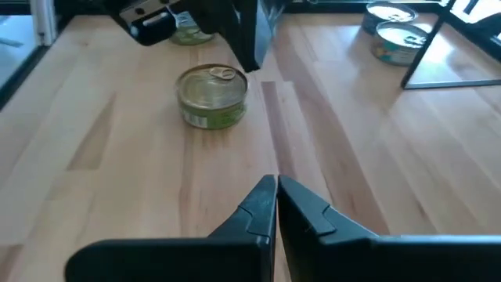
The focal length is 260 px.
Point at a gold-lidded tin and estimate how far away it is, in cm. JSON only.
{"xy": [213, 94], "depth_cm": 28.7}
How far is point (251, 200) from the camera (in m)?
0.079
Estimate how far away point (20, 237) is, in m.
0.206
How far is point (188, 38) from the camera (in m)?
0.403
